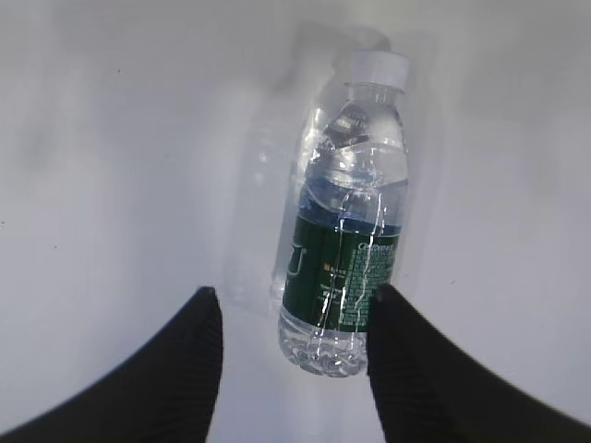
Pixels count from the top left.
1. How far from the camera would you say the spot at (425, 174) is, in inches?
12
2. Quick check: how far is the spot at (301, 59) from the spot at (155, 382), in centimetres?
23
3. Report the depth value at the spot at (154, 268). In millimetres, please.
290
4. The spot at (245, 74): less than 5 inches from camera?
Nope.
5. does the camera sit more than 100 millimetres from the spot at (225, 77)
Yep.
